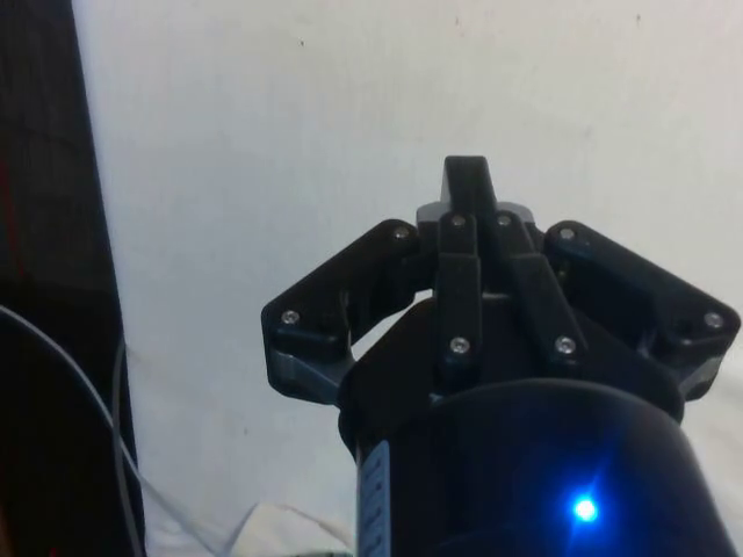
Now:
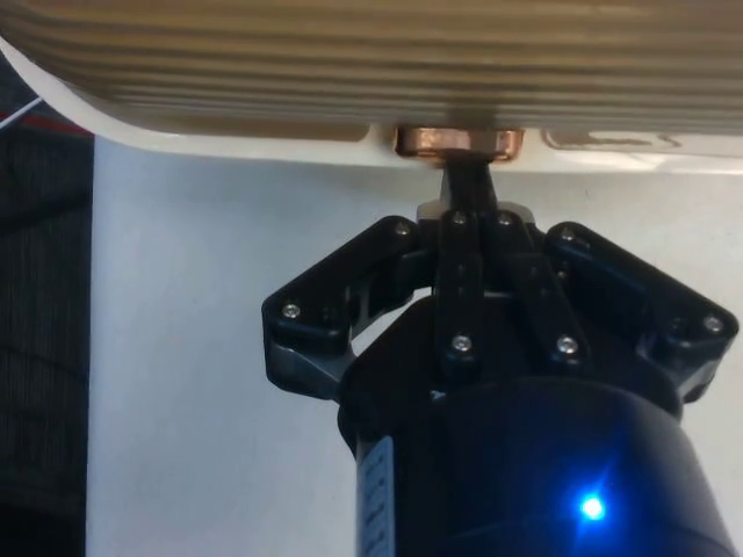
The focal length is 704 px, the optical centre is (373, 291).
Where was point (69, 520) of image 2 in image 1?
[110, 296]
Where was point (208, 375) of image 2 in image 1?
[175, 71]
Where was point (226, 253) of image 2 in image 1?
out of view
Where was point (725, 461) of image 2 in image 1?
[592, 104]
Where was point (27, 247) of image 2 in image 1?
[24, 43]
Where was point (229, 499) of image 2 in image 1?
[210, 178]
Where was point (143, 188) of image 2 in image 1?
out of view
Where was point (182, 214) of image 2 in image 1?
out of view
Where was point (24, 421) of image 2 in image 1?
[55, 211]
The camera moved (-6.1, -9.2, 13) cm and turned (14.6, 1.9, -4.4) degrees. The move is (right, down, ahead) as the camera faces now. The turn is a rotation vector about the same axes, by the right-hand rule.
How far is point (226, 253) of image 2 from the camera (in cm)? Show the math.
In image 1: out of view, so can't triangulate
Estimated depth ≈ 42.5 cm
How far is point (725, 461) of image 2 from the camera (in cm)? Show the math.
In image 1: (592, 104)
Lens distortion: small
With the camera's turn undone = (592, 104) rotated by (-14.6, -1.9, 4.4) degrees = (567, 304)
Parallax in x = 567 - 725 = -158 px
Pixels from centre = 567 - 373 = 194 px
Depth = (focal length · move right - pixels from centre · move ahead) / parallax = (704 · (-6.1) - 194 · 13) / (-158) = (-4294.4 - 2522) / (-158) = -6816.4 / (-158) = 43.1 cm
